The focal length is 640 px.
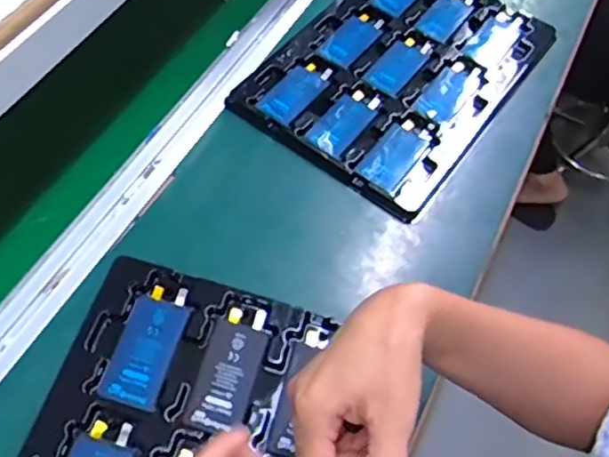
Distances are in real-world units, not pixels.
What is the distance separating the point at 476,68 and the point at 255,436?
0.462 metres

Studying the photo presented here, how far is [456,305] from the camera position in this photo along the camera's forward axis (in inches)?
15.94

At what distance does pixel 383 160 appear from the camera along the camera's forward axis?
632 mm

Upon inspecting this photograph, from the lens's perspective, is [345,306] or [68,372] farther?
[345,306]

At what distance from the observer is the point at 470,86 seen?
2.295 feet

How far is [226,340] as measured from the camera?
1.613ft

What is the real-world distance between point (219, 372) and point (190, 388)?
0.024 meters

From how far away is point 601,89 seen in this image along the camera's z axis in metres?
1.203

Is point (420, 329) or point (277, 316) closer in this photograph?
point (420, 329)

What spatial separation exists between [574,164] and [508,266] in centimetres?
26.8

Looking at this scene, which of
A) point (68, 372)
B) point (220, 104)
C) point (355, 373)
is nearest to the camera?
point (355, 373)

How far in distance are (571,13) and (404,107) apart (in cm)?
26.2

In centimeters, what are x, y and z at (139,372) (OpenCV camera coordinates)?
(-12.1, 10.5, 47.1)

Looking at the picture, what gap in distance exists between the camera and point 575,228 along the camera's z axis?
1.543 m

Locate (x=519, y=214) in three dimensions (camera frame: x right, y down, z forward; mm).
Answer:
(481, -33, 1476)

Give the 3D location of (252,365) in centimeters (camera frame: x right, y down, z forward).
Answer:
(-3.9, 10.1, 48.2)

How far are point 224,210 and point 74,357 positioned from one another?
0.202 metres

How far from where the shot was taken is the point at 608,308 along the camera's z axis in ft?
5.224

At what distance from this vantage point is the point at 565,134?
157.9cm

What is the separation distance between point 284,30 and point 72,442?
482 mm

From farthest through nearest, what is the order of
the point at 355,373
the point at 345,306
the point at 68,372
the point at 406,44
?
the point at 406,44, the point at 345,306, the point at 68,372, the point at 355,373

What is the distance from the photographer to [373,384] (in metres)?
0.360

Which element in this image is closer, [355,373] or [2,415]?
[355,373]
